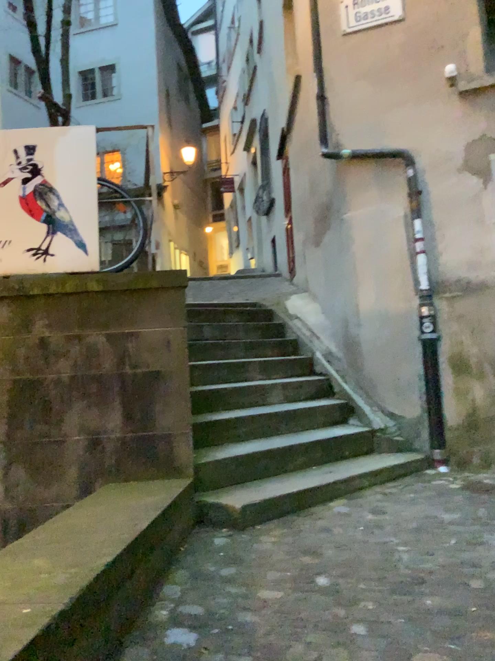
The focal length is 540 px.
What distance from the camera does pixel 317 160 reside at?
4902 mm

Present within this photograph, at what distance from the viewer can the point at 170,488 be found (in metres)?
2.74

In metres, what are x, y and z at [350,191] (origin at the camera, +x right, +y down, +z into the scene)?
(0.88, -1.12, 4.60)

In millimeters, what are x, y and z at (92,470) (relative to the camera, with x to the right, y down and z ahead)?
(-866, 825, 3057)

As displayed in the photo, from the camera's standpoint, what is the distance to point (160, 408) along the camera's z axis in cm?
309

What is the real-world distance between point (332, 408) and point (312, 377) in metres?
0.50

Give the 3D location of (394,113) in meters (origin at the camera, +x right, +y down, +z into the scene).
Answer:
(1.20, -1.70, 4.39)

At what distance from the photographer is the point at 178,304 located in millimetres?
3146

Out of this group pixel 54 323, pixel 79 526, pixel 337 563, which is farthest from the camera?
pixel 54 323

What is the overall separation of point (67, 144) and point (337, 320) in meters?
2.72

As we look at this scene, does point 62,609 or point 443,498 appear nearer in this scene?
point 62,609

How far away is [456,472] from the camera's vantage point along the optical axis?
364 centimetres

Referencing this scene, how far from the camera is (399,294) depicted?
4.25 m

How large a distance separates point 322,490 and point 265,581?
104 cm

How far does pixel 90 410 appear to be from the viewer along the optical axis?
309 cm

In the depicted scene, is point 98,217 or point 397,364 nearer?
point 98,217

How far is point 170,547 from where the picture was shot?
2.56 meters

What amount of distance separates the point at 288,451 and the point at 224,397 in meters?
0.69

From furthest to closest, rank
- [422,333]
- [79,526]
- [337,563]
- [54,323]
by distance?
[422,333], [54,323], [337,563], [79,526]

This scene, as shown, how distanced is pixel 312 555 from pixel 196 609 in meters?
0.65

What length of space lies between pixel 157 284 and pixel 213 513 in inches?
51.7

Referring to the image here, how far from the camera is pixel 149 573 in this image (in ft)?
7.15

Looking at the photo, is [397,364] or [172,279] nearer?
[172,279]
